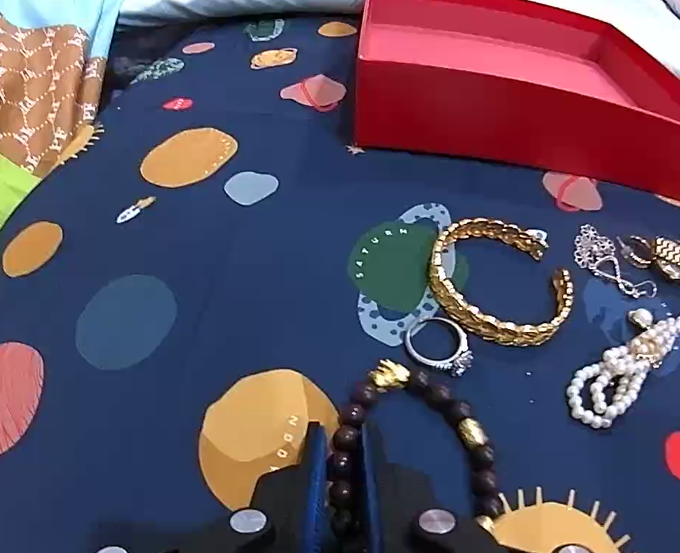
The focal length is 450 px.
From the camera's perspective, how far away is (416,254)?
177 millimetres

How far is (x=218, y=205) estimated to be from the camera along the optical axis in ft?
0.638

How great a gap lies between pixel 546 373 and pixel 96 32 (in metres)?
0.446

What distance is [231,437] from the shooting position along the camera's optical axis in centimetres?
12.4

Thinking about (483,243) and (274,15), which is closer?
(483,243)

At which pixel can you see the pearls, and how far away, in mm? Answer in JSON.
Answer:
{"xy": [624, 370], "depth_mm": 132}

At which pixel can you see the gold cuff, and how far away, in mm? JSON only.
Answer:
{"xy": [501, 281], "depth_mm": 170}

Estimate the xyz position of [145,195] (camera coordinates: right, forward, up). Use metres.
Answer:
(-0.093, 0.201, 0.040)

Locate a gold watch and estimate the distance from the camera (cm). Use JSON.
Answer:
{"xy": [675, 267], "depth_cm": 17.0}

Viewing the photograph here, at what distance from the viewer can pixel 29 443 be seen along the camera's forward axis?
116mm

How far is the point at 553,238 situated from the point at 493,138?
61 mm

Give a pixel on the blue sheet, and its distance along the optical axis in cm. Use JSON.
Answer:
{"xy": [196, 297], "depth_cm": 15.9}

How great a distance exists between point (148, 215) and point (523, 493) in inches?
7.30

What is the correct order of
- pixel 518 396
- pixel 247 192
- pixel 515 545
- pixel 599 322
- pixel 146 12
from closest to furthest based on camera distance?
pixel 515 545 < pixel 518 396 < pixel 599 322 < pixel 247 192 < pixel 146 12

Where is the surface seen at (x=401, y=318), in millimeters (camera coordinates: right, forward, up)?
(21, 156, -15)

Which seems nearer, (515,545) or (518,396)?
(515,545)

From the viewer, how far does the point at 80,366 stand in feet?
0.450

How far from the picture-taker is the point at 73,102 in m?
0.288

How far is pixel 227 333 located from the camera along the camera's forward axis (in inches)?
5.88

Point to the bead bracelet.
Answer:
(420,428)

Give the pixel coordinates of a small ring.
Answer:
(437, 344)

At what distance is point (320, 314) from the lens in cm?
15.6

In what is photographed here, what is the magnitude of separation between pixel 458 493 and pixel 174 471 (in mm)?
83
